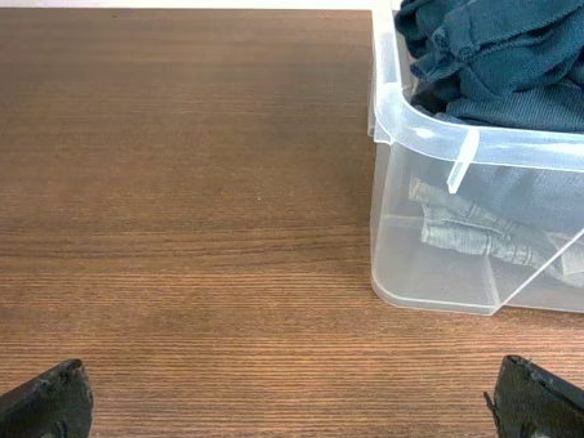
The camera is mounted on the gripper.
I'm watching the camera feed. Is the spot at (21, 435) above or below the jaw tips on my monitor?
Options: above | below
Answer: below
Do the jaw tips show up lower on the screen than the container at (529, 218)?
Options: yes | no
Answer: yes
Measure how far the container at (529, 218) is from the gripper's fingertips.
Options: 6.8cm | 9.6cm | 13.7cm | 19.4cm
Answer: 13.7cm
